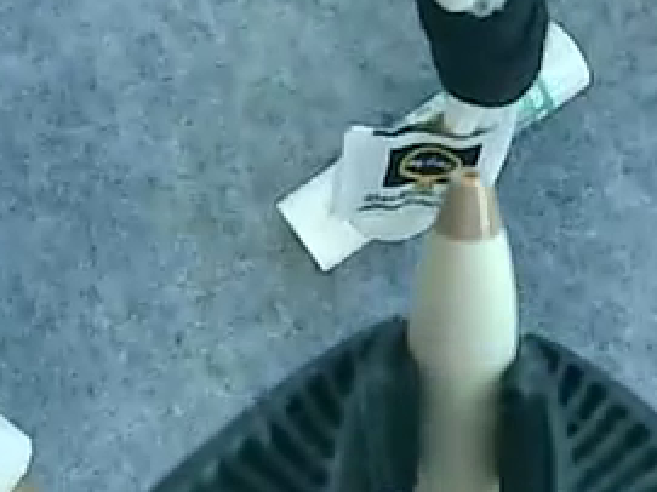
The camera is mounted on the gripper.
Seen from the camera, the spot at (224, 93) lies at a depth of 28 centimeters.
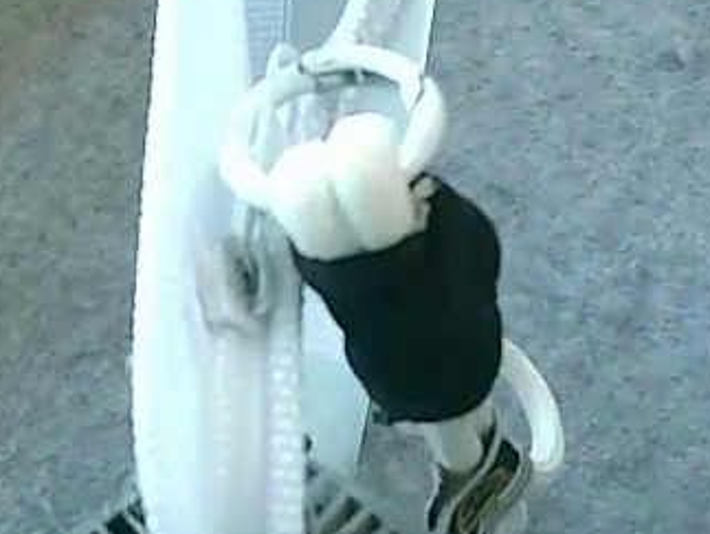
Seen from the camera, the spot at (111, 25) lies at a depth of 45 centimeters.
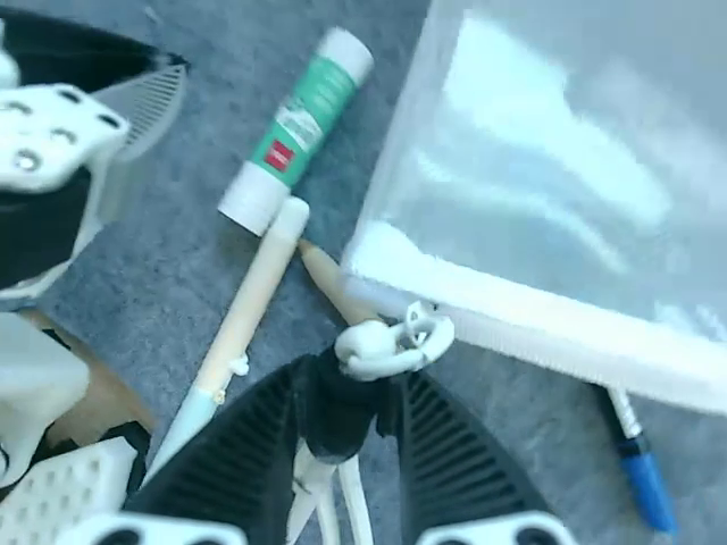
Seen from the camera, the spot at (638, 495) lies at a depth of 17 centimeters.
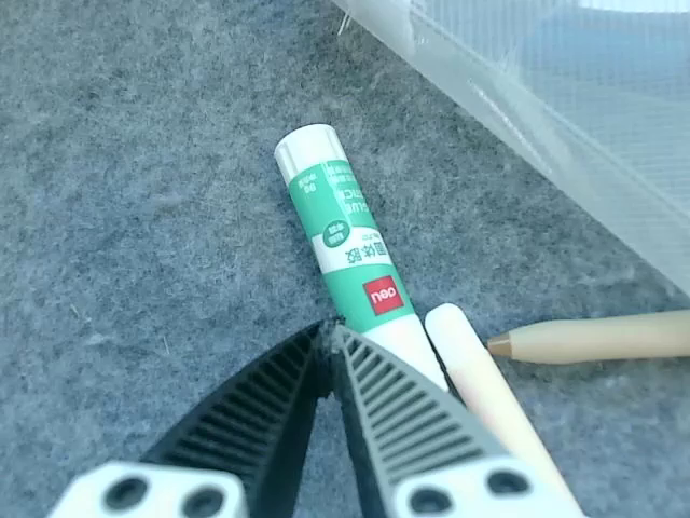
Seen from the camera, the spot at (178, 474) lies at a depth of 7 centimeters.
